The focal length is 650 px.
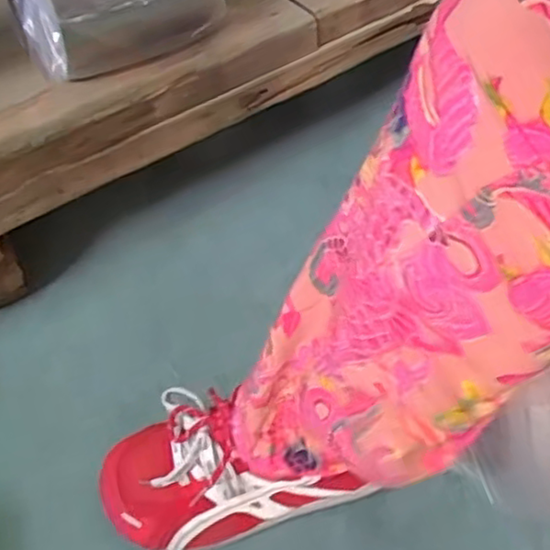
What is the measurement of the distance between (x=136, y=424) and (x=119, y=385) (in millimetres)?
40

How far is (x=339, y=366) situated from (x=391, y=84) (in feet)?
1.851

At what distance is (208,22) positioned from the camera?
0.590 metres

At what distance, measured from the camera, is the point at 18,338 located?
0.657 m

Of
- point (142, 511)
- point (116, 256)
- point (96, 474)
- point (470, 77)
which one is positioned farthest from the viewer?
point (116, 256)

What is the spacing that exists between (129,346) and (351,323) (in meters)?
0.394

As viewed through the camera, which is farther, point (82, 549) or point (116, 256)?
point (116, 256)

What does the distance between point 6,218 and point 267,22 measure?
0.302 meters

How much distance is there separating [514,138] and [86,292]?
0.557m

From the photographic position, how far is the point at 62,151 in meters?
0.555

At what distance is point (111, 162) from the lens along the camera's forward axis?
1.979 feet

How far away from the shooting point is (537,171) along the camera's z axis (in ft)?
0.632

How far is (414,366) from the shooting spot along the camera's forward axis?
28.6 centimetres

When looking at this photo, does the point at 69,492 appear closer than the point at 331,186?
Yes

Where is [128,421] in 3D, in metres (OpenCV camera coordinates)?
(-0.128, 0.126, 0.610)

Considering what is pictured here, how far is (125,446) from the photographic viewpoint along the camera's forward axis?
0.568 m

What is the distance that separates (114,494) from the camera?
0.542 metres

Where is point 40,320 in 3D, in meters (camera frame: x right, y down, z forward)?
(-0.227, 0.041, 0.664)

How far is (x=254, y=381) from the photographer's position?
1.395 ft

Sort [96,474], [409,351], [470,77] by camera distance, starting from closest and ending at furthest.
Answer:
[470,77] → [409,351] → [96,474]

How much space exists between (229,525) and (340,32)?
47.4cm

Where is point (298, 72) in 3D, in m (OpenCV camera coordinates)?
(0.025, -0.215, 0.663)

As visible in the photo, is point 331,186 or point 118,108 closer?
point 118,108
